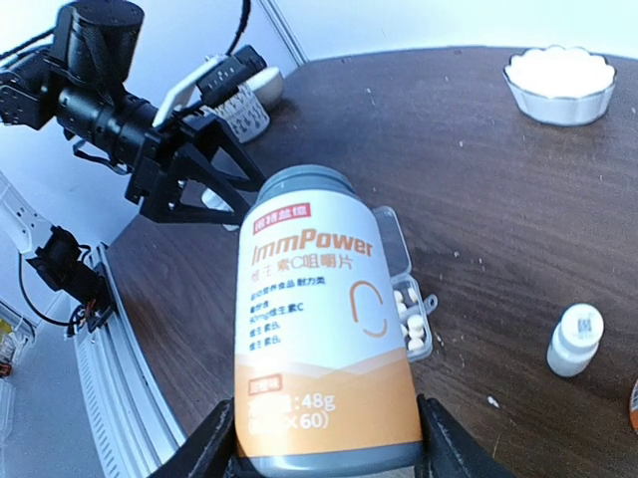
### What's the camera's distance to the point at (546, 259)? Report lengths in cm. Round it. Tell me briefly.
About 22 cm from the camera.

### how far away is the point at (77, 172) from the camera in this shot
Report lengths in cm. Round it. Tell me briefly.
Depth: 60 cm.

### What's the z-distance of the point at (86, 28) from the camera? Report lengths in cm. Round it. Tell me briefly.
Depth: 16 cm.

### What is the Euclidean distance between the point at (543, 282) and the point at (77, 172)? Report lengths in cm. Round it. Tell me briefly.
I get 83 cm.

### For this image, determine the depth of the point at (58, 113). Report lengths in cm. Round it. Tell me briefly.
About 22 cm from the camera.

### I want the one farther from the camera, the point at (281, 285) or the point at (543, 282). Tell me briefly.
Looks like the point at (543, 282).

### Say whether the point at (574, 30) is located less than 28 cm from the camera that shot this. Return a boolean.
false

